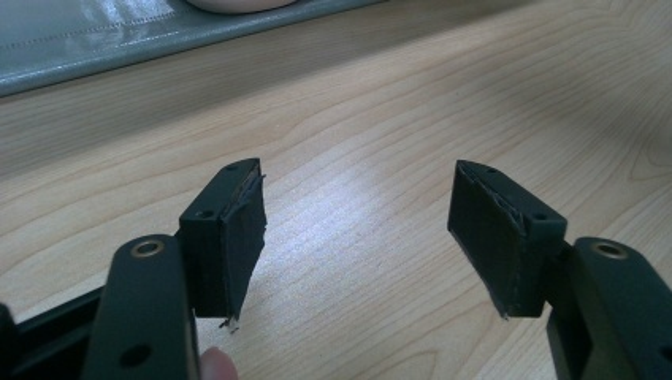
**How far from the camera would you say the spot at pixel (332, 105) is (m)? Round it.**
About 0.20 m

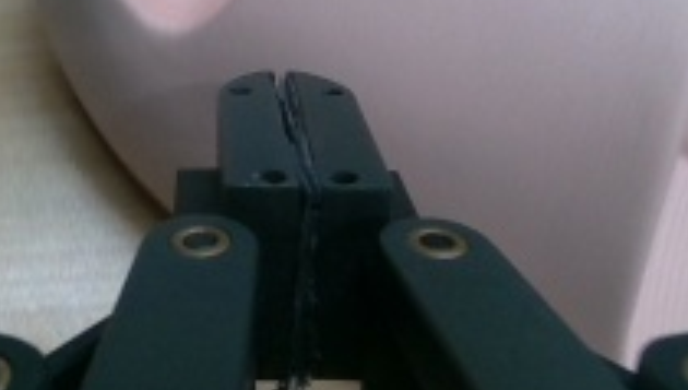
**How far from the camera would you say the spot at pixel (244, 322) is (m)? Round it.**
About 0.07 m

